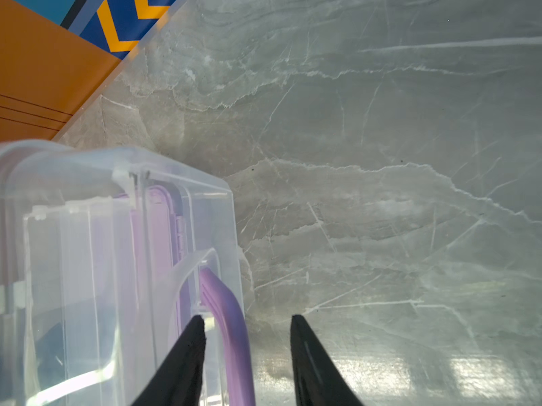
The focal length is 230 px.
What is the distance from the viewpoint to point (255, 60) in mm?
261

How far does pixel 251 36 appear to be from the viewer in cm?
26.3

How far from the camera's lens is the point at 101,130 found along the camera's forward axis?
39.0cm

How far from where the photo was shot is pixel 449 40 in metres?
0.19

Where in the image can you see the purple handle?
(228, 317)

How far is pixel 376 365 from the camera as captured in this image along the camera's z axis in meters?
0.22

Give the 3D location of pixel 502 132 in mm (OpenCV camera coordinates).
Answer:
(164, -48, 182)

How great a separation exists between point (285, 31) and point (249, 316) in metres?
0.30

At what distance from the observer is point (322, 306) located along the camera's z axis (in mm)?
234

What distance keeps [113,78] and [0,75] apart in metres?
0.18

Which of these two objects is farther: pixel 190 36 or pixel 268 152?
pixel 190 36

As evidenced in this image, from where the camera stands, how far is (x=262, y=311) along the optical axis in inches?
10.25

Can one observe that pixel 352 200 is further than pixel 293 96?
No

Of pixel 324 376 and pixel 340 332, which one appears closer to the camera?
pixel 324 376

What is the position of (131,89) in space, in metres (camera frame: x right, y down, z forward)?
(-0.235, -0.179, 0.355)

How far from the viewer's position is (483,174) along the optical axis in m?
0.19

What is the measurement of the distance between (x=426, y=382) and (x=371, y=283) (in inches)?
3.08

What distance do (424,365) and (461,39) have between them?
24.2 centimetres
